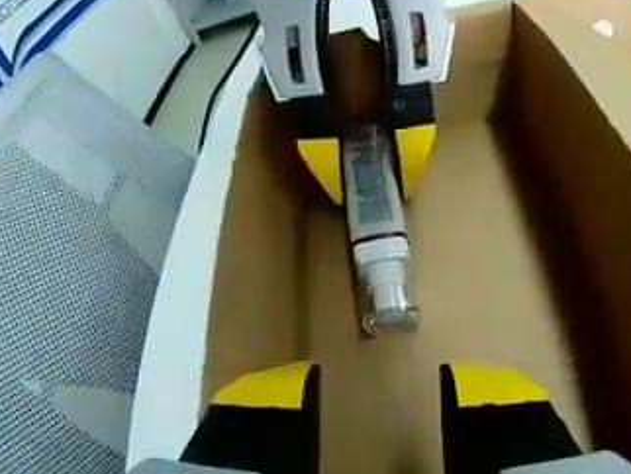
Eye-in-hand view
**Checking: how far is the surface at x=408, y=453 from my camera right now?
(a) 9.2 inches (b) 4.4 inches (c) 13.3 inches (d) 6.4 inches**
(d) 6.4 inches

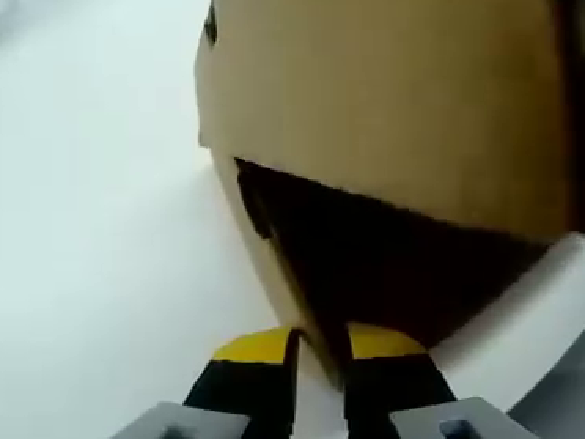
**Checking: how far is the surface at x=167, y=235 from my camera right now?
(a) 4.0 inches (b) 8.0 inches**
(b) 8.0 inches

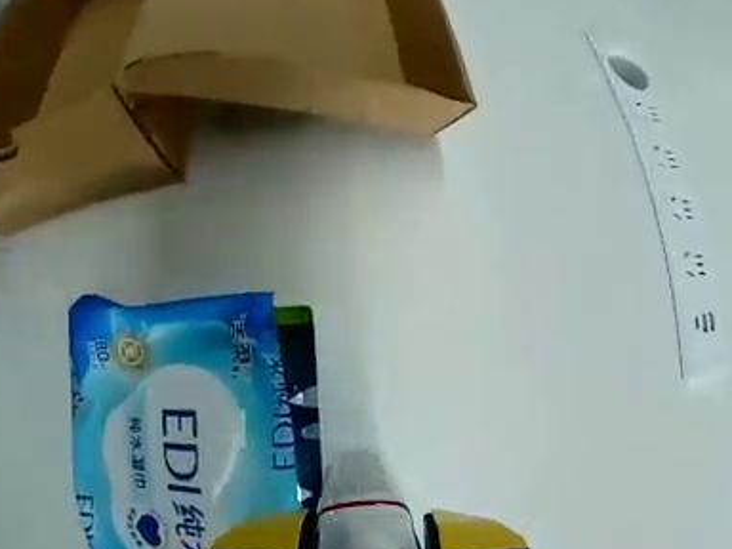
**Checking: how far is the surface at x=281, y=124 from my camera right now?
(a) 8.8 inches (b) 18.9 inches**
(a) 8.8 inches

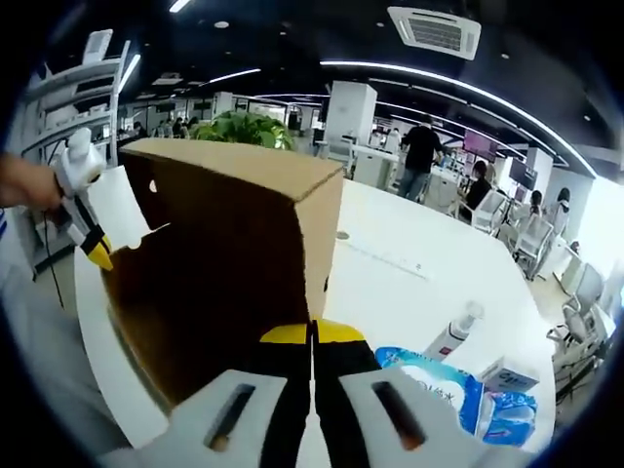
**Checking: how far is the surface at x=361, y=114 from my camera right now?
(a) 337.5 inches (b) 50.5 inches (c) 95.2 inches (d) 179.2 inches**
(d) 179.2 inches

